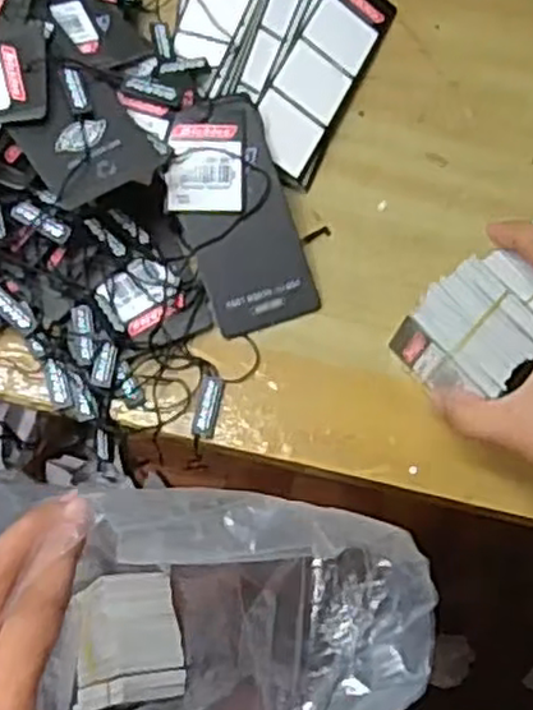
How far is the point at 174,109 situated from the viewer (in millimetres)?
405

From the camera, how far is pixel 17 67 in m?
0.38

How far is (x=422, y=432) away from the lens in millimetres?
388

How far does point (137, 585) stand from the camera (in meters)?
0.45

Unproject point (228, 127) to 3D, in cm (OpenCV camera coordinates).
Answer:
(-1.8, -10.8, 40.7)

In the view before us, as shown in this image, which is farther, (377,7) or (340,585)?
(377,7)

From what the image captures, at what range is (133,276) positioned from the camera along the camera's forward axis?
0.40 meters

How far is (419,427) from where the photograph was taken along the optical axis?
38.9 centimetres

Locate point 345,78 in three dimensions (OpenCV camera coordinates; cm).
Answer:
(4.0, -13.9, 43.4)

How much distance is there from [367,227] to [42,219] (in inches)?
6.09

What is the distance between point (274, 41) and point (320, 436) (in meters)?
0.20

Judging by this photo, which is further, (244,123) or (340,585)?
(244,123)

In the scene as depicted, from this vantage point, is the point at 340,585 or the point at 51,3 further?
the point at 51,3

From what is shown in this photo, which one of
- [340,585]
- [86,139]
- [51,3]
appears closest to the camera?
[340,585]

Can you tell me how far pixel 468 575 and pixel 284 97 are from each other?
2.987 ft

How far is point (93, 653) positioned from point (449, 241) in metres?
0.28

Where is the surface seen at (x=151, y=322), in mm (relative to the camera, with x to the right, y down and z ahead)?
(-53, -15, 396)

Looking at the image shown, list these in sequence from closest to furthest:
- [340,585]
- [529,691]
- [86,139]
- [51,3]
1. [340,585]
2. [86,139]
3. [51,3]
4. [529,691]

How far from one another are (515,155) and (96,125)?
0.21m

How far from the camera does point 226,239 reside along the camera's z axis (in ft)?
1.32

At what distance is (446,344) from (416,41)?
186 millimetres

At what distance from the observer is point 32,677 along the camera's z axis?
241 millimetres

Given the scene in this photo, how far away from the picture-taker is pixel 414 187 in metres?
0.43
